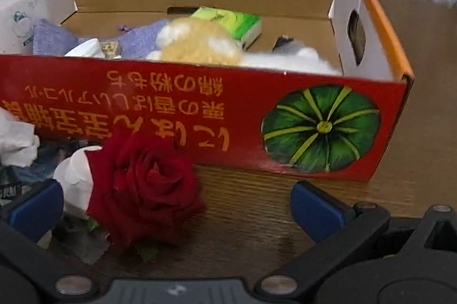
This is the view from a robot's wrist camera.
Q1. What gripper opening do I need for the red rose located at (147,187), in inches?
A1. 2 inches

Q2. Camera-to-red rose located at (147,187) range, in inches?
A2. 6 inches

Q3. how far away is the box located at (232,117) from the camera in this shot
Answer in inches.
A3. 7 inches

